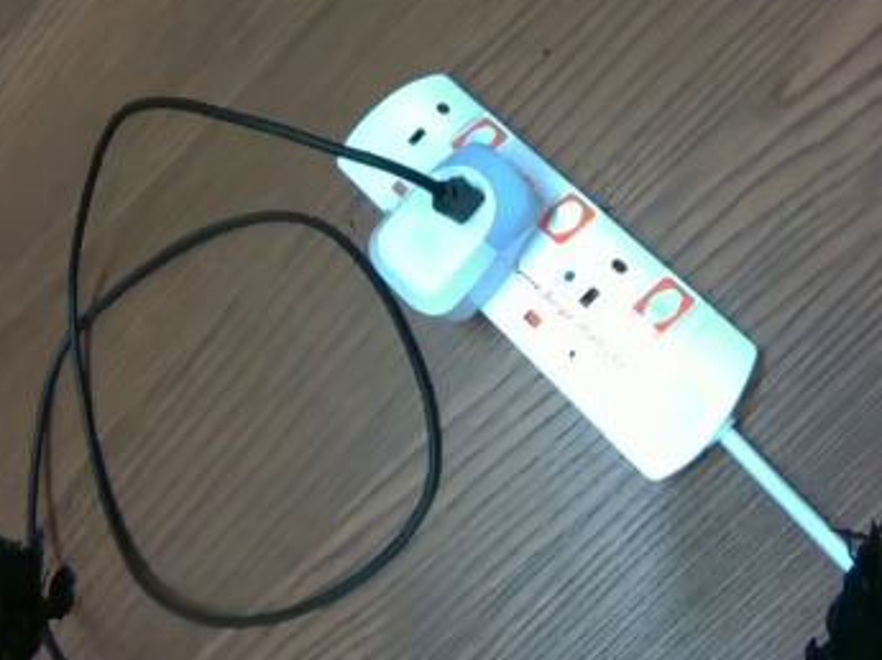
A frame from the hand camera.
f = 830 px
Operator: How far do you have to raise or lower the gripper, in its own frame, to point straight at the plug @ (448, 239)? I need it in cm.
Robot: You'd move 5.1 cm down.
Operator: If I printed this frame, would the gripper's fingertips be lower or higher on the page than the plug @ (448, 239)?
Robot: In the frame, the gripper's fingertips appear lower than the plug @ (448, 239).
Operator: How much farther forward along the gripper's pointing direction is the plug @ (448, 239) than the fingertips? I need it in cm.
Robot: Still 23.1 cm.
